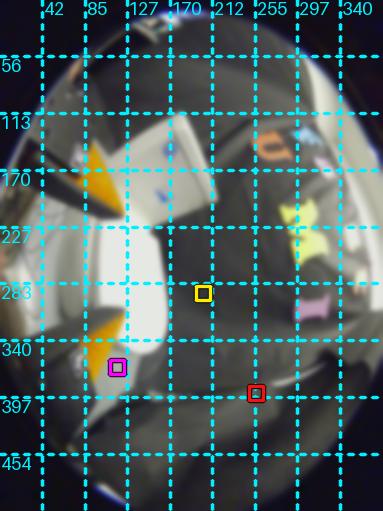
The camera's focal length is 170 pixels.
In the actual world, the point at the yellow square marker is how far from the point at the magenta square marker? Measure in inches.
30.7 in
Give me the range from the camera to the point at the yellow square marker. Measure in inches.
42.7 in
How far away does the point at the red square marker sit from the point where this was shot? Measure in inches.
22.7 in
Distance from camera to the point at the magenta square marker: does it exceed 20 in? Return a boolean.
true
